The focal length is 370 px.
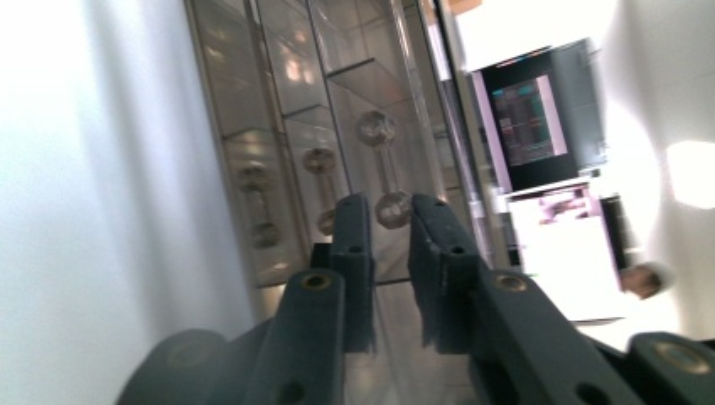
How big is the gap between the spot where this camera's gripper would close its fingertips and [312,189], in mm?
51

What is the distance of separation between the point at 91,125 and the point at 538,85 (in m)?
2.144

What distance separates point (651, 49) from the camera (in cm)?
305.1

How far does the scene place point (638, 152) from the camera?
124.54 inches

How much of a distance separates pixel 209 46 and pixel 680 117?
390.4cm

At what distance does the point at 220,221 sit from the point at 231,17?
0.304 ft

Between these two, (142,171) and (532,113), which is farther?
(532,113)

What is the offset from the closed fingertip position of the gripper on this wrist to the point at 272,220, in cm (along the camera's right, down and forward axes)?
(-4.6, 0.2, 5.1)

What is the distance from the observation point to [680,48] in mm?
2861

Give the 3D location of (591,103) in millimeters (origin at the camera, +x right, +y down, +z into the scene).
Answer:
(2055, -863, 3194)

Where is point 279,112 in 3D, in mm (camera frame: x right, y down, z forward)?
(-34, -39, 159)

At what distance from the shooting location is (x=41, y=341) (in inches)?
3.75

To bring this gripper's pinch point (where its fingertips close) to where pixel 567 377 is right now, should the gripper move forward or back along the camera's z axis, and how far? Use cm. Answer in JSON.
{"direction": "back", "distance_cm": 6.3}

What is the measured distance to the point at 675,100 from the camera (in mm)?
2949

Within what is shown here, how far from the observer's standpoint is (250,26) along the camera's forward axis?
16.3cm

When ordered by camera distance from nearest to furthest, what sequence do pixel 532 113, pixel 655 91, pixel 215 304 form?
pixel 215 304 < pixel 532 113 < pixel 655 91

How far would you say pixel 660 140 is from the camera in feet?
10.171

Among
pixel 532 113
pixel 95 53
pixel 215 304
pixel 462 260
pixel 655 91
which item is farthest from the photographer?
pixel 655 91

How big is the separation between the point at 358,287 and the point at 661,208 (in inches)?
160.51

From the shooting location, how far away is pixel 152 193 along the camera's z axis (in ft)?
0.443

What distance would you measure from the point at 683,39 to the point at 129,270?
13.060ft

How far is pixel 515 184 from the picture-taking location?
2033 millimetres

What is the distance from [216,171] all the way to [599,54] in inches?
151.95

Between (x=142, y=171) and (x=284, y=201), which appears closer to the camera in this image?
(x=142, y=171)

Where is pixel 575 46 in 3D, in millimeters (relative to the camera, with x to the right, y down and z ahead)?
(1917, -1363, 3185)

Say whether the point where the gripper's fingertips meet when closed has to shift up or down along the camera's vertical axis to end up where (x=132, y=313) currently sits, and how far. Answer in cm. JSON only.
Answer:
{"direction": "down", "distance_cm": 2.9}
